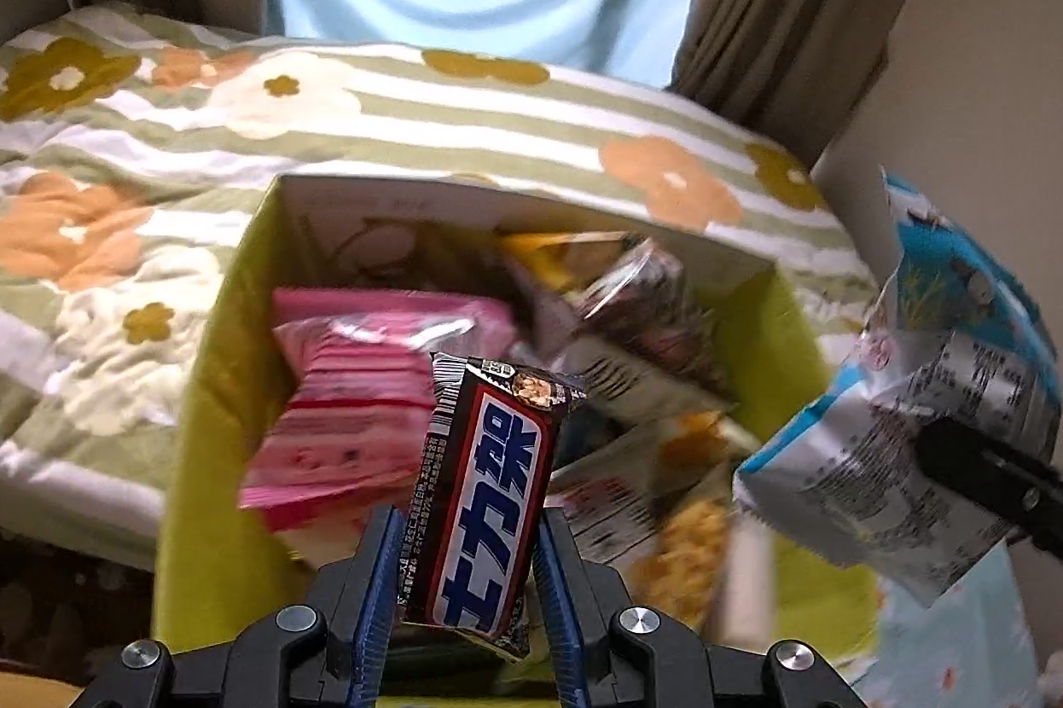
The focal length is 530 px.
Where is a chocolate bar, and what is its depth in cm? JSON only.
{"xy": [499, 415], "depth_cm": 12.1}
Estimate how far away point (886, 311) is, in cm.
11.4
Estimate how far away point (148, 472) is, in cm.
44.7
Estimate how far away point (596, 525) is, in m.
0.222
